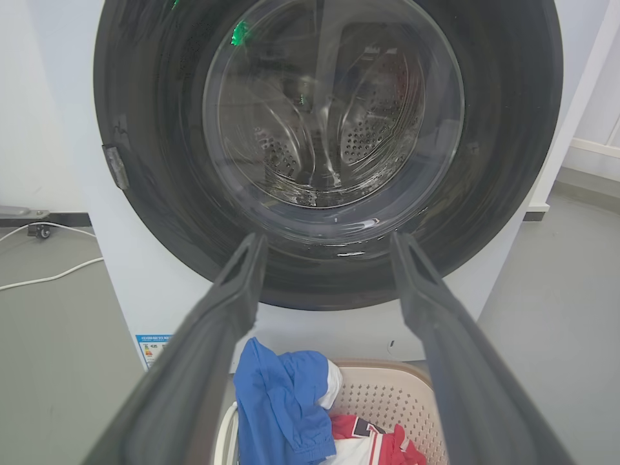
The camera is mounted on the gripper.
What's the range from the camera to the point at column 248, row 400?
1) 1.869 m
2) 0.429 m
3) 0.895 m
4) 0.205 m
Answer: 2
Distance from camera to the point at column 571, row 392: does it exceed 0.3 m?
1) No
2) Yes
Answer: 2
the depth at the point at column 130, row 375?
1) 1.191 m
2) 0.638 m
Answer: 2
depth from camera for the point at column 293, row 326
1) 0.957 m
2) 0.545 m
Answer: 2
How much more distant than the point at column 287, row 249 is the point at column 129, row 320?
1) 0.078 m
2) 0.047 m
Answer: 1
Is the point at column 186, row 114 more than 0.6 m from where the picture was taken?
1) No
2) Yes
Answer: 1
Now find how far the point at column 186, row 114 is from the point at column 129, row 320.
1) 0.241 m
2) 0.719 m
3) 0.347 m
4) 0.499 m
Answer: 3
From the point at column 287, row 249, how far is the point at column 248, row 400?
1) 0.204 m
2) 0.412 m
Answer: 1
